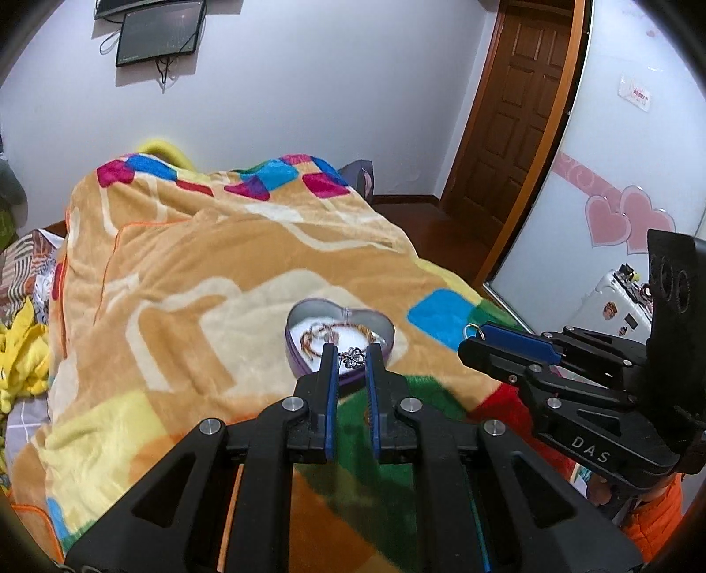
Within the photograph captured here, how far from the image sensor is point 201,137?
1049 mm

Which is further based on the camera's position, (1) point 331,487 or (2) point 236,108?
(2) point 236,108

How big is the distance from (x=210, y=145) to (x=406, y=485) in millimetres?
1486

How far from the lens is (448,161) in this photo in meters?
1.97

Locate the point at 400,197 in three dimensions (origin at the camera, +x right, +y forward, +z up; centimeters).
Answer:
(37.0, 206.1, 69.0)

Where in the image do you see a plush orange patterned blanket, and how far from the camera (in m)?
[185,265], 0.279 m

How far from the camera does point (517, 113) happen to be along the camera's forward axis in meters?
1.32

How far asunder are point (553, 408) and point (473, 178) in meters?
2.10

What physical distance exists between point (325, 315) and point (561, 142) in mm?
1191

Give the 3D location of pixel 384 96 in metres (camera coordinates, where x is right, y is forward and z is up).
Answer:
(0.187, 1.374, 1.161)

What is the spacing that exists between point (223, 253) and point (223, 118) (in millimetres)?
1185

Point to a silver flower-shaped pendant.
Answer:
(353, 358)

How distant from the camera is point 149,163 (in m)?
0.47

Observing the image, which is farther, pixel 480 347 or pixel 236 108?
pixel 236 108

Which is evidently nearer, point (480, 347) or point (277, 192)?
point (480, 347)

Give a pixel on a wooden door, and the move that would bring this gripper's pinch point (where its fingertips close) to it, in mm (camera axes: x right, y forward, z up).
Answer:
(508,132), offset (1068, 1309, 1085)

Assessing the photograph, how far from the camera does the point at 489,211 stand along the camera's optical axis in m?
1.76

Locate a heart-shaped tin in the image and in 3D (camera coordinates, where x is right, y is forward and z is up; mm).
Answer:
[294, 353], at (-48, 215, -57)

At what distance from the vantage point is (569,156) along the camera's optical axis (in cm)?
74.7

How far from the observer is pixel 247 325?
0.840 ft

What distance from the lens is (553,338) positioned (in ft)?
0.46
